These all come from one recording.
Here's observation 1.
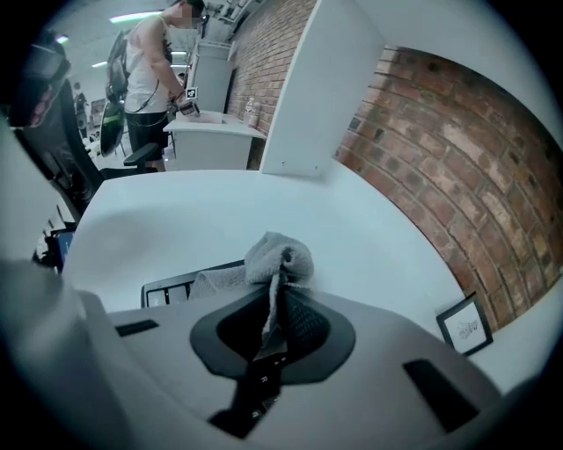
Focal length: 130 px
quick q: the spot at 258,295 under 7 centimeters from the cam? no
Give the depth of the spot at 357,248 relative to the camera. 23.9 centimeters
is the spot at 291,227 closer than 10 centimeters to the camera no
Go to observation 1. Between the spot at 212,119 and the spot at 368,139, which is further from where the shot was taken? the spot at 212,119
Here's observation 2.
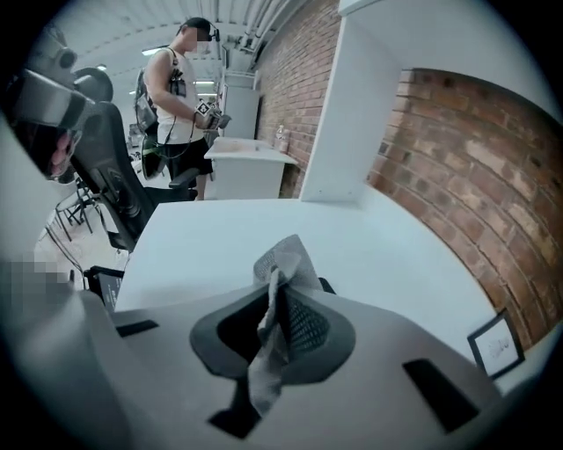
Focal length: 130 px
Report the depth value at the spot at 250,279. 16.6 centimeters
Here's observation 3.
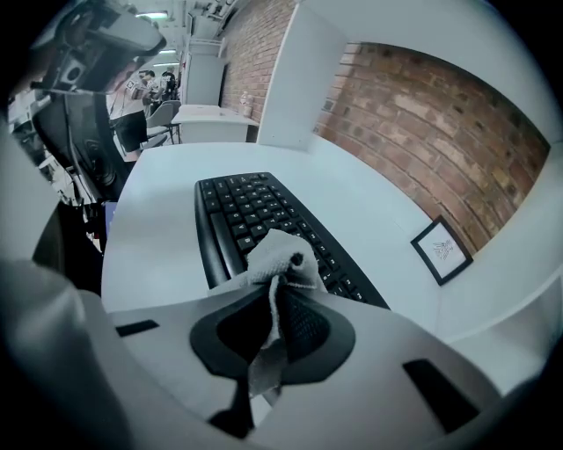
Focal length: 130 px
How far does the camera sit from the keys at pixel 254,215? 16.9 centimeters
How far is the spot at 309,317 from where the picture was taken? 7.0 centimeters
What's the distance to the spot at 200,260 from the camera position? 13.0 centimeters
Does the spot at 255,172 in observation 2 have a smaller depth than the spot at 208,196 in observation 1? no
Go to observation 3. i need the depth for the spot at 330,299 7.7 centimeters
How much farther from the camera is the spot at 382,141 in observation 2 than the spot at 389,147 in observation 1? 7.2 centimeters
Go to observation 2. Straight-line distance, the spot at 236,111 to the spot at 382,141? 219.2 centimeters
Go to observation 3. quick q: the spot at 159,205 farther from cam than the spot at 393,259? no
